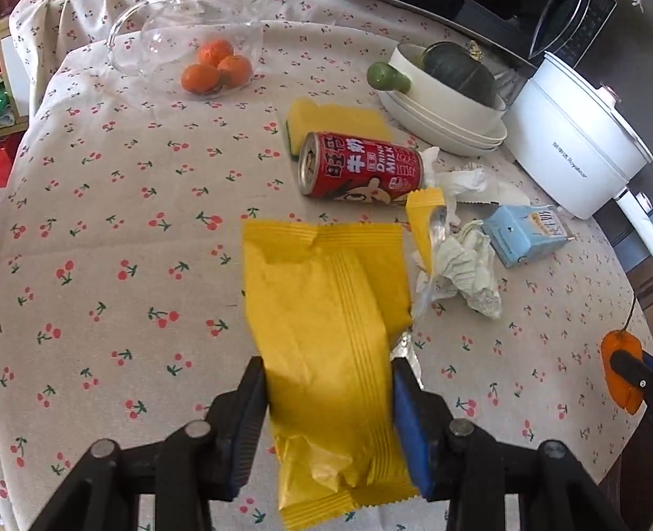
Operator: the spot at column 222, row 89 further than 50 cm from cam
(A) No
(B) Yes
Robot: A
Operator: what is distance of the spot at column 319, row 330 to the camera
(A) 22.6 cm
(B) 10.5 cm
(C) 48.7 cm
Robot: B
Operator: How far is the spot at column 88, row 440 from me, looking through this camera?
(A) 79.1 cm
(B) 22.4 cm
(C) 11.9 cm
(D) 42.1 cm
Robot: C
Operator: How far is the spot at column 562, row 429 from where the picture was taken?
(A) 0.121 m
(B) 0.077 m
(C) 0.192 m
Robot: C
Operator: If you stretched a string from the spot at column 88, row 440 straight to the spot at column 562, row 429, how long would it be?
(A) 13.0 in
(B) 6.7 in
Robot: A
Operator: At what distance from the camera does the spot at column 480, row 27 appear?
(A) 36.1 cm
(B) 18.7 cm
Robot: A
